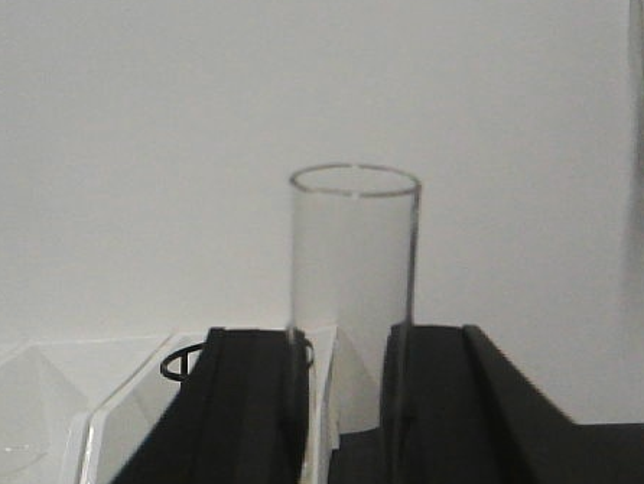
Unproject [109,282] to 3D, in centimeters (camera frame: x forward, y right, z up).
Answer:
(73.8, -21.5, -4.0)

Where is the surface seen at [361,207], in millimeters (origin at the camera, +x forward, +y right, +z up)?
(115, 6, 6)

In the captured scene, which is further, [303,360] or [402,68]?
[402,68]

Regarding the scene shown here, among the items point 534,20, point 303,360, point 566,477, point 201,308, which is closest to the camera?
point 566,477

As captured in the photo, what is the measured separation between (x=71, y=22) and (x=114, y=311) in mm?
289

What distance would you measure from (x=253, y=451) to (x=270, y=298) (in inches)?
25.06

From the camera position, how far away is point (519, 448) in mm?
81

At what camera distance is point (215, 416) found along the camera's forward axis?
0.302 ft

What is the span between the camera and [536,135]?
0.652 m

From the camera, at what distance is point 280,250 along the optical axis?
0.707m

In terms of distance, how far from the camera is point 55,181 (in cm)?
72.2

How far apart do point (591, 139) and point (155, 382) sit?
1.478 feet

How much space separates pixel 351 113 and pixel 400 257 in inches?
22.30

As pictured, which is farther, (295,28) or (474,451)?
(295,28)

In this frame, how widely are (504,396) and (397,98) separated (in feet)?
1.938

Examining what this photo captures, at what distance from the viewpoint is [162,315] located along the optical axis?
738 mm

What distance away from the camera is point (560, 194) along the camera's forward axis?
0.660 metres

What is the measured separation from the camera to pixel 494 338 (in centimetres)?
69.6

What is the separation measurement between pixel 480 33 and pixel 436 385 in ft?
1.953

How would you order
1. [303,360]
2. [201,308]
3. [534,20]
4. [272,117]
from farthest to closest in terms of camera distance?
[201,308], [272,117], [534,20], [303,360]

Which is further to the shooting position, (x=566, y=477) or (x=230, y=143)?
(x=230, y=143)

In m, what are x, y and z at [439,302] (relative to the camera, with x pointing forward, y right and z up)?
(0.697, 0.114, -0.059)

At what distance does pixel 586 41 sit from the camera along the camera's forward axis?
630 millimetres
